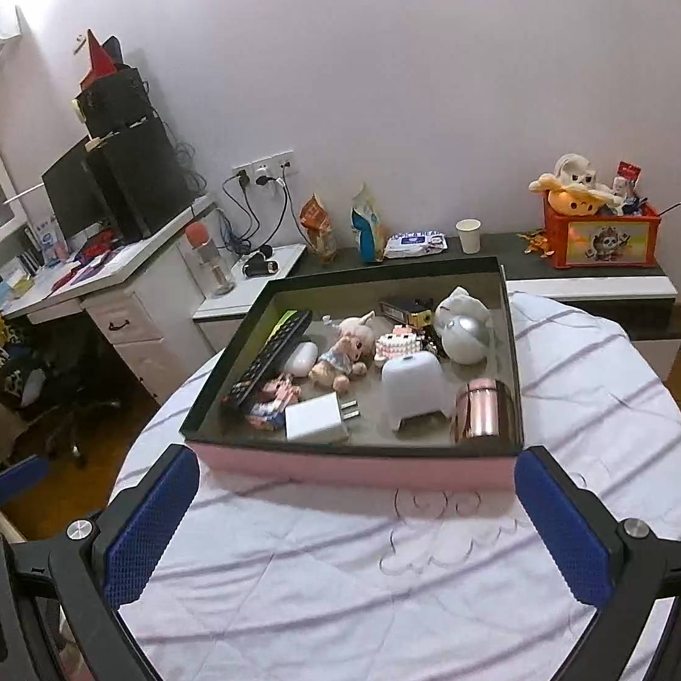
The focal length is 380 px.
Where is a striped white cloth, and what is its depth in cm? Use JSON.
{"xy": [423, 596], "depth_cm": 20.7}
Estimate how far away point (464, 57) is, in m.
0.812
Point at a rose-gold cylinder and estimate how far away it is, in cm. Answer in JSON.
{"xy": [484, 410], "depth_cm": 25.7}
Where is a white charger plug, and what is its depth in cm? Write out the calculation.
Position in the image: (315, 420)
Endpoints: (285, 423), (359, 413)
Apparent size = sqrt((359 - 285)^2 + (423 - 413)^2) = 75 px
Actual size: about 6.6 cm
Depth = focal length * actual size / apparent size = 380 * 6.6 / 75 = 33.4 cm
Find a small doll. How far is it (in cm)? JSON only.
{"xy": [339, 361], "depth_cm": 36.2}
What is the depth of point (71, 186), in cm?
119.1
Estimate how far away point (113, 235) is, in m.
1.229
